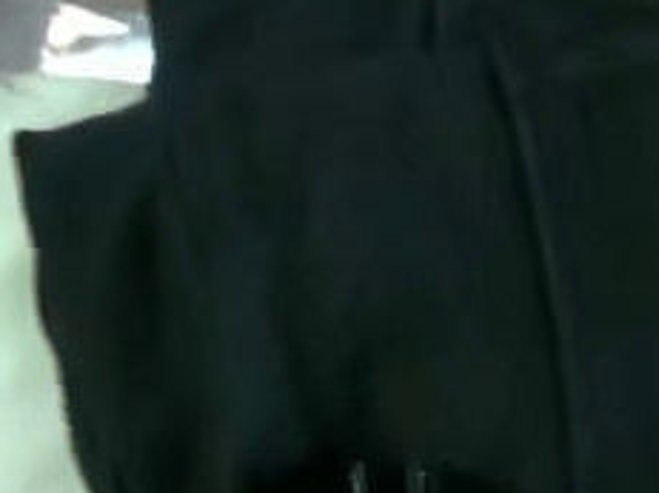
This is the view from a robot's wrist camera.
The z-distance from the camera to the spot at pixel (486, 161) is 118mm.
The z-distance from the camera to the spot at pixel (597, 192) is 116mm.
The z-distance from the camera to the spot at pixel (549, 112) is 119mm.
